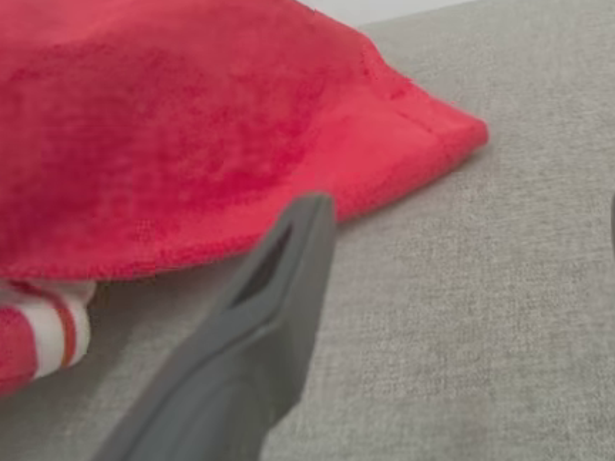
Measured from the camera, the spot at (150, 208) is 252mm away.
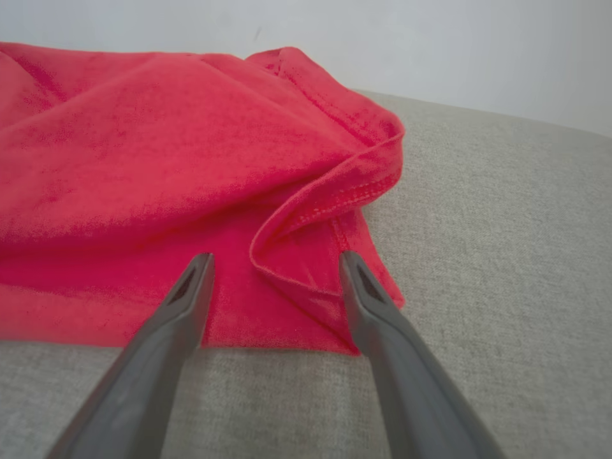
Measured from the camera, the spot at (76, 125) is 125mm away.
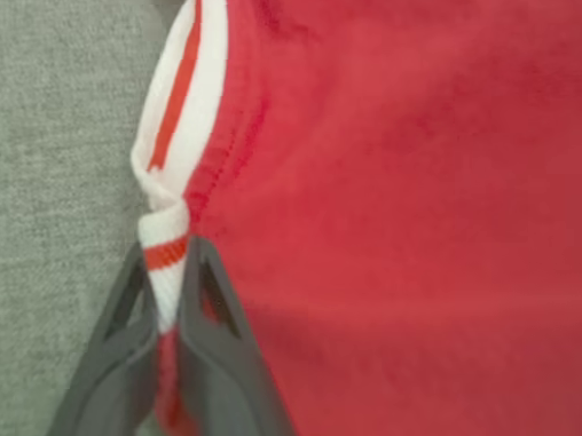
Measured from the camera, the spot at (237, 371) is 73mm away.
